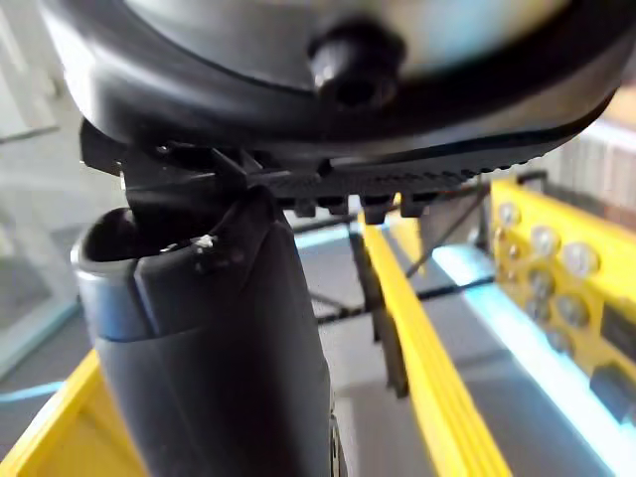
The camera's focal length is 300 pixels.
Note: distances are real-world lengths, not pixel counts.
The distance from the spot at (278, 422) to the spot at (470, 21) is 0.08 metres.
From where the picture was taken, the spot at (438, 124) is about 0.06 metres away.
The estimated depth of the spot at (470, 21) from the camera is 0.05 metres.
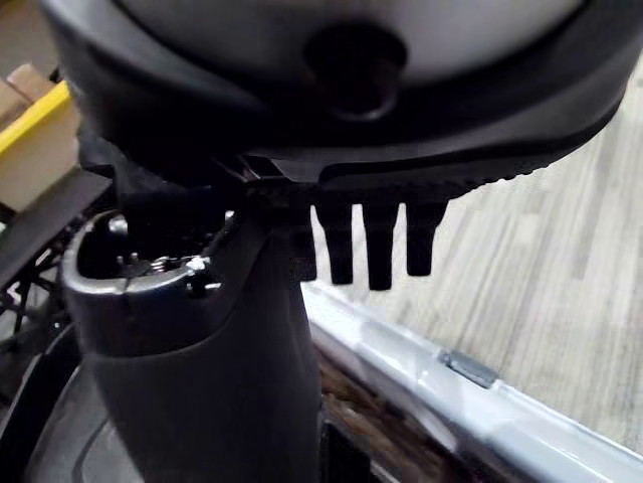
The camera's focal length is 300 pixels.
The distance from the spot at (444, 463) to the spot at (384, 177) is 0.13 metres.
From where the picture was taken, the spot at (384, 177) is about 0.07 metres away.
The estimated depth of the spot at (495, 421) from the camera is 0.12 metres.
